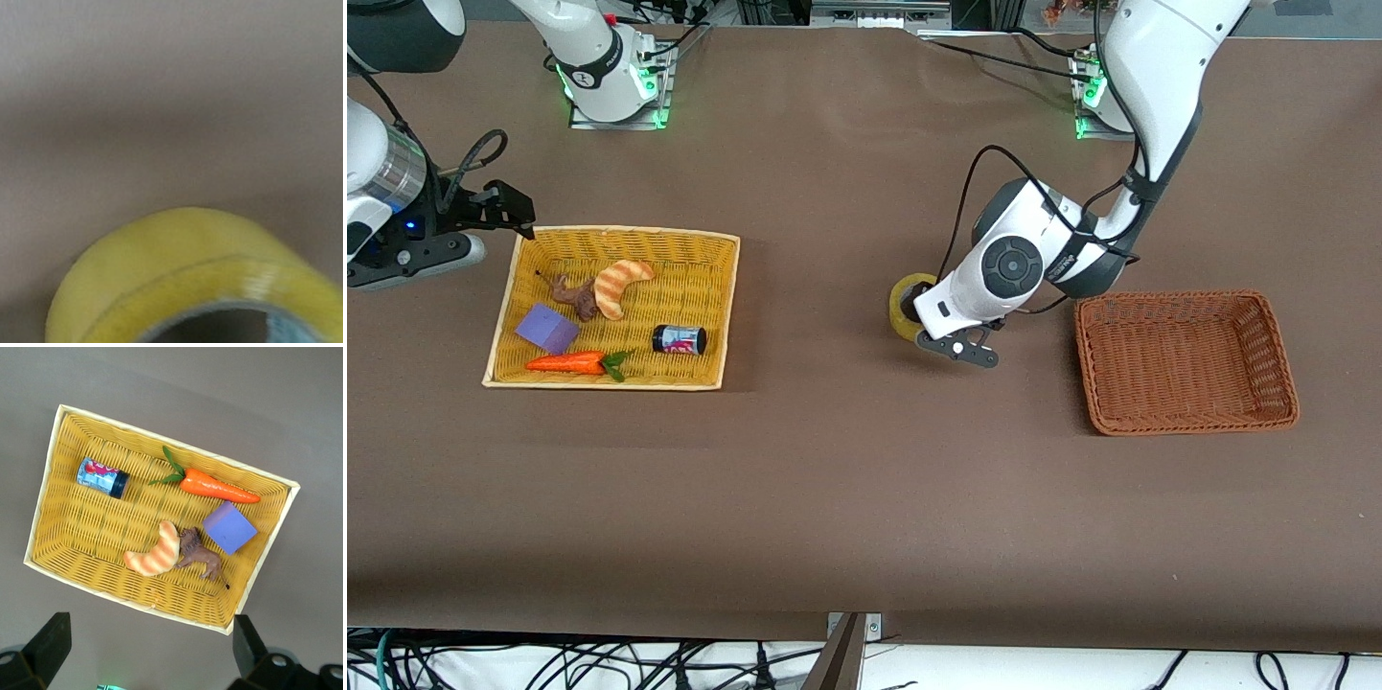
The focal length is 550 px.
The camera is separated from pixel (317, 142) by 0.21 metres.
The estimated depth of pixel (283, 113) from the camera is 0.20 metres.
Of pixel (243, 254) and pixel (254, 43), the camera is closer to pixel (243, 254).
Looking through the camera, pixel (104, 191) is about 0.19 metres away.
